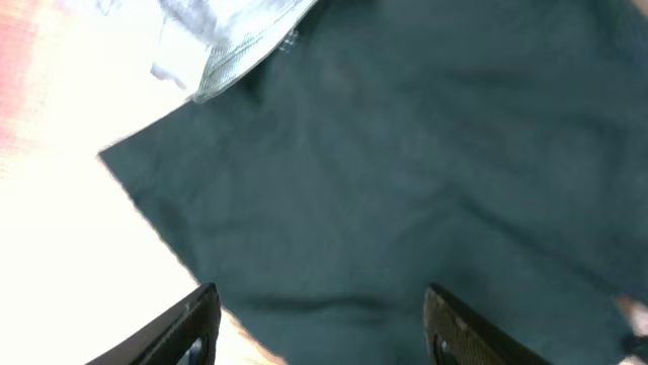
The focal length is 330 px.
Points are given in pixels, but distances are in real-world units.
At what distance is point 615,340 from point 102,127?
48.0cm

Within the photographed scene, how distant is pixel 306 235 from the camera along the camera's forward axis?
298mm

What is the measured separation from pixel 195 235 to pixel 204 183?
4.9 cm

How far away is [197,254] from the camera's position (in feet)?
1.000

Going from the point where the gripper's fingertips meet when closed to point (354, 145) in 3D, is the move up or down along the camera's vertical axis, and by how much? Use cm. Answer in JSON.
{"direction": "up", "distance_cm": 6.8}

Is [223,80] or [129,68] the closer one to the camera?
[223,80]

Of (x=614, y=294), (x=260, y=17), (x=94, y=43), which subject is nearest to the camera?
(x=260, y=17)

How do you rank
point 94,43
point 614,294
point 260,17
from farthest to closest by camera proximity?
point 94,43
point 614,294
point 260,17

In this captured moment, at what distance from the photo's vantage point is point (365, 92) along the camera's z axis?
0.291 m

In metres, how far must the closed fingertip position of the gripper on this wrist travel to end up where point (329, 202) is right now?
0.204

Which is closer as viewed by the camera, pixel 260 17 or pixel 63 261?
pixel 260 17

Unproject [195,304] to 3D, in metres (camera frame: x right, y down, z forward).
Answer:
(-0.031, 0.029, 0.078)

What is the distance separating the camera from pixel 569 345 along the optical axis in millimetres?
266

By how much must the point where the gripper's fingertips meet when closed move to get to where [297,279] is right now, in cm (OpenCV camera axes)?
(-2.4, 5.3, 20.1)

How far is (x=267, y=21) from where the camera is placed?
24.9cm

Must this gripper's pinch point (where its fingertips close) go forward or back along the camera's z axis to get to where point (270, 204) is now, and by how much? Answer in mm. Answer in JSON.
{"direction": "forward", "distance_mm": 208}

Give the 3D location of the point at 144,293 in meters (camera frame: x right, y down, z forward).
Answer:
(-0.171, 0.104, 0.309)

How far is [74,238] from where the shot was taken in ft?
0.989

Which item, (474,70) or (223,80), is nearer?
(223,80)

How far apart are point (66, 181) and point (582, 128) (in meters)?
0.464

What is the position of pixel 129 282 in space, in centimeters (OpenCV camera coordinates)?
(-18.4, 9.3, 30.7)

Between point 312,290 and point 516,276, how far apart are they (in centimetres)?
17.3

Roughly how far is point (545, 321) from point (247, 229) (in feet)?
0.864

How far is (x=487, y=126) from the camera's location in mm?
282

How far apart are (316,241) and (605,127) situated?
271 millimetres

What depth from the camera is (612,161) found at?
27.8 centimetres

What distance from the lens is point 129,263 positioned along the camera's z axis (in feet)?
1.006
